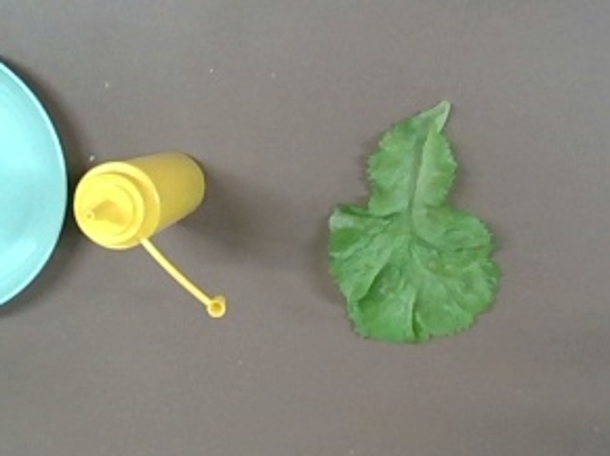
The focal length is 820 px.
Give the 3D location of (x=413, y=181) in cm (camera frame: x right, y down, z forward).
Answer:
(7.5, -3.2, 56.1)

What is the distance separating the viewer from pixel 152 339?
23.72 inches

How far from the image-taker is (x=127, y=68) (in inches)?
22.57

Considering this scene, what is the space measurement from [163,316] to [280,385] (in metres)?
0.100

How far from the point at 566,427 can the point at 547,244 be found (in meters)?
0.138

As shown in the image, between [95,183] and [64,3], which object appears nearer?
[95,183]

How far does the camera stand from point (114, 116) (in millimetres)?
579

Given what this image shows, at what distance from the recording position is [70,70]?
22.68 inches

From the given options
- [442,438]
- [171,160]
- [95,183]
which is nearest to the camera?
[95,183]

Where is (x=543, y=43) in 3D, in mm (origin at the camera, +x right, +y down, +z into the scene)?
(163, -126, 551)

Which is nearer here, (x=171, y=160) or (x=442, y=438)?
(x=171, y=160)

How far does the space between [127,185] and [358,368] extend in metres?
0.244

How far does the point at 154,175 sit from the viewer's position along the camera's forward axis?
46.1cm

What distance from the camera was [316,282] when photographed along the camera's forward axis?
1.928 feet

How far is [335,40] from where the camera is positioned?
561 millimetres

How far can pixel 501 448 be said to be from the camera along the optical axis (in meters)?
0.597

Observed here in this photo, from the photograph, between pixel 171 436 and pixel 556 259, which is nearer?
pixel 556 259

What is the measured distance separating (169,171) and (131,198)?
2.69 inches

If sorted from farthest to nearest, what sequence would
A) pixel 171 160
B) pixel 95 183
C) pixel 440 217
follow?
pixel 440 217 → pixel 171 160 → pixel 95 183

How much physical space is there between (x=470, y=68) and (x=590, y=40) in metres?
0.083

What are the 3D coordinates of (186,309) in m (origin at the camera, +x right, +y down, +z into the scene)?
(-0.087, 0.060, 0.598)

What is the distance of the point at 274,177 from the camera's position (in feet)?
1.897

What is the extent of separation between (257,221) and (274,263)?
0.033 m
